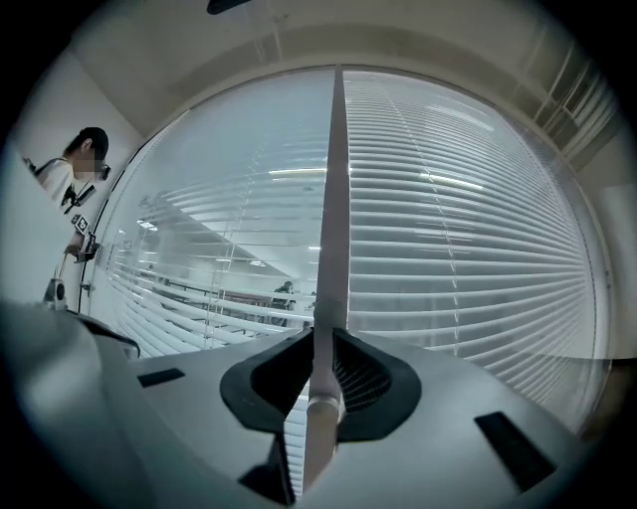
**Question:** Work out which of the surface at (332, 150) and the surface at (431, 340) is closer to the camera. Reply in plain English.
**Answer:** The closer one is the surface at (431, 340).

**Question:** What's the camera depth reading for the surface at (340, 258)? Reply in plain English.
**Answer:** That's 17.9cm.

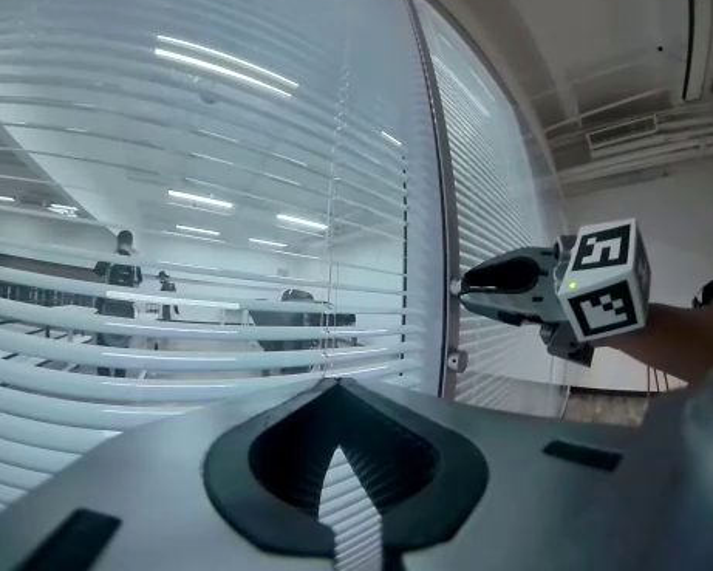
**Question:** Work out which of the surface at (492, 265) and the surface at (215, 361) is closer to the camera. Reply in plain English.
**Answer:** The closer one is the surface at (215, 361).

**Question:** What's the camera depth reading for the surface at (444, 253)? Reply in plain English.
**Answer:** That's 32.3cm.

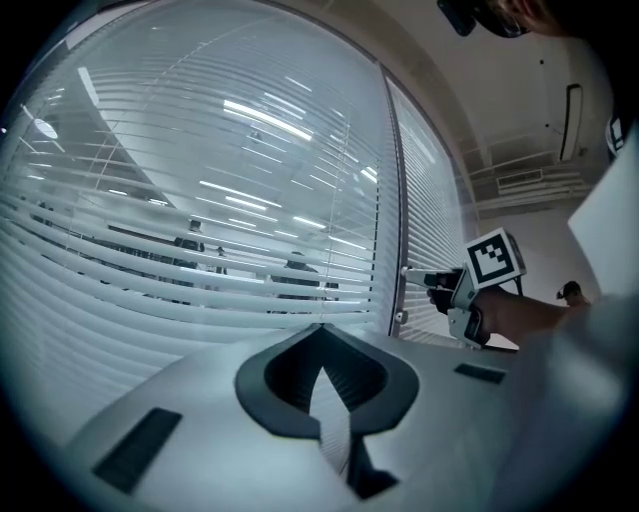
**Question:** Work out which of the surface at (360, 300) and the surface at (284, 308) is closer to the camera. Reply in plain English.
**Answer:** The closer one is the surface at (284, 308).

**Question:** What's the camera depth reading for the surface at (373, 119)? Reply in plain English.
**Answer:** That's 32.3cm.

